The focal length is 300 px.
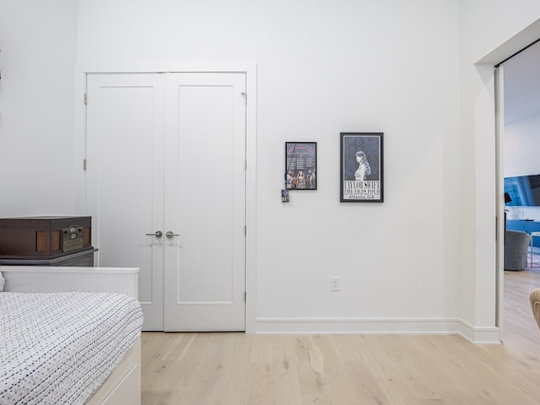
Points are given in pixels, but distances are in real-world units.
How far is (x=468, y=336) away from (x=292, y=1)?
10.7 ft

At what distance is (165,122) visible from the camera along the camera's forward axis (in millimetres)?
2724

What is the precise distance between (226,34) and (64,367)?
2671 millimetres

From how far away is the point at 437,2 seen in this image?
2.70 metres

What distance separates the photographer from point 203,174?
8.91 ft

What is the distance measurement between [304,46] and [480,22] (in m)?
1.41

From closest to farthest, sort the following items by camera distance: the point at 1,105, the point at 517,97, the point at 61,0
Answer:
the point at 1,105 < the point at 61,0 < the point at 517,97

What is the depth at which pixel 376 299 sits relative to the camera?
2.69 metres

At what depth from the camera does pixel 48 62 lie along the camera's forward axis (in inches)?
96.9

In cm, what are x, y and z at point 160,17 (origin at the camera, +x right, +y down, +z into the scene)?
(-97, -165, 270)

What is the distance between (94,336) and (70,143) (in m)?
2.12

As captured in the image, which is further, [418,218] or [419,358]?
[418,218]

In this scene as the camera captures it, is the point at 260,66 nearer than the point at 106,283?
No

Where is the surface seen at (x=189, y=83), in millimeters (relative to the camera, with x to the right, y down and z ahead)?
(-722, -1062, 2718)

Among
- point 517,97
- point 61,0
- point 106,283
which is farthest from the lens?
point 517,97

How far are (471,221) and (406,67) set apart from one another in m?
1.45

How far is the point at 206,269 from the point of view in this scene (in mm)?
2708

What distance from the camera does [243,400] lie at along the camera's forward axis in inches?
69.0

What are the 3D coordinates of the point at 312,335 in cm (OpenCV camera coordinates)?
(37, 115, 263)

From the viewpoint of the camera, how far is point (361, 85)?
2.71 m

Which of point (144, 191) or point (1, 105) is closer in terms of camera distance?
point (1, 105)

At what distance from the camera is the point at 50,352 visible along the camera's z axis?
995 millimetres

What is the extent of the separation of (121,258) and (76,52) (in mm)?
1897
